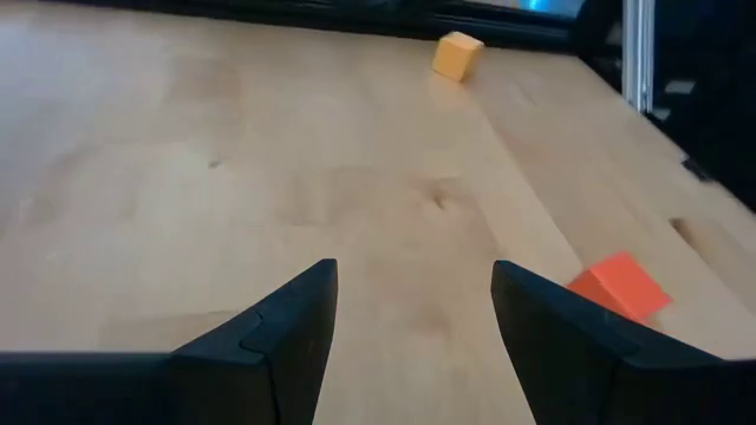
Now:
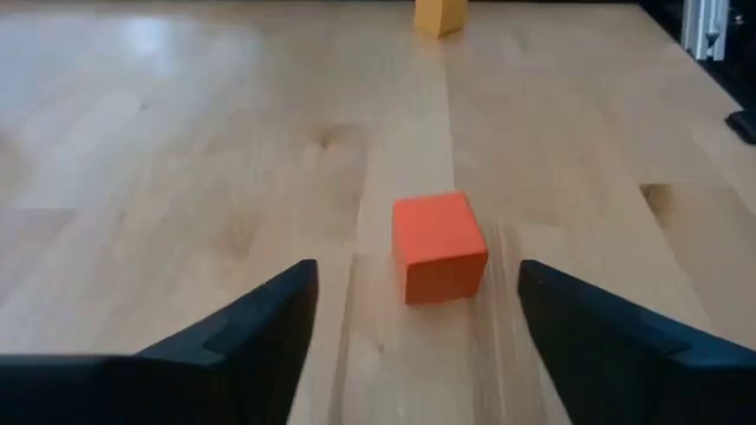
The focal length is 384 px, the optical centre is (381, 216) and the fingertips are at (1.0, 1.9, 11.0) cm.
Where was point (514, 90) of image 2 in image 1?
[544, 137]
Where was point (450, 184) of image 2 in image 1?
[560, 236]
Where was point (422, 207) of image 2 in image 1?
[614, 270]
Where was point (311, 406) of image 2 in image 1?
out of view
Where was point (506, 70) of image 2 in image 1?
[527, 117]
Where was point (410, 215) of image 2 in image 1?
[612, 279]
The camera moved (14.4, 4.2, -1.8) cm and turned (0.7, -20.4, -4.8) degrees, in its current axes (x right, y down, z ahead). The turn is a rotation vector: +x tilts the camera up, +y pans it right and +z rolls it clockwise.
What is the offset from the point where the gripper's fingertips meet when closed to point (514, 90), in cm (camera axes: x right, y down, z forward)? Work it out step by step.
Match in image 1: (544, 137)
Lens distortion: small
Without the rotation = (544, 137) rotated by (-0.7, 20.4, 4.8) degrees = (752, 146)
Disparity in x = 752 - 514 = 238 px
Pixels from centre = 752 - 381 = 371 px
Depth = (focal length · move right - pixels from centre · move ahead) / disparity = (384 · 14.4 - 371 · (-1.8)) / 238 = (5529.6 - (-667.8)) / 238 = 6197.4 / 238 = 26.0 cm
Right of the camera = (x - centre x) · depth / focal length = (514 - 381) · 26.0 / 384 = 9.0 cm
Down from the camera = (y - centre y) · depth / focal length = (90 - 216) · 26.0 / 384 = -8.5 cm
Offset = (right, down, depth) - fingertips = (9.0, -8.5, 26.0) - (1.0, 1.9, 11.0) = (8.0, -10.4, 15.0) cm
Between the fingers? no
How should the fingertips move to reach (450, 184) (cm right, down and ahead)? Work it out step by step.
Match in image 1: (560, 236)
Lens distortion: small
Without the rotation = (560, 236) rotated by (-0.7, 20.4, 4.8) degrees = (767, 273)
Disparity in x = 767 - 450 = 317 px
Pixels from centre = 767 - 381 = 386 px
Depth = (focal length · move right - pixels from centre · move ahead) / disparity = (384 · 14.4 - 386 · (-1.8)) / 317 = (5529.6 - (-694.8)) / 317 = 6224.4 / 317 = 19.6 cm
Right of the camera = (x - centre x) · depth / focal length = (450 - 381) · 19.6 / 384 = 3.5 cm
Down from the camera = (y - centre y) · depth / focal length = (184 - 216) · 19.6 / 384 = -1.6 cm
Offset = (right, down, depth) - fingertips = (3.5, -1.6, 19.6) - (1.0, 1.9, 11.0) = (2.5, -3.5, 8.6) cm
Between the fingers? no
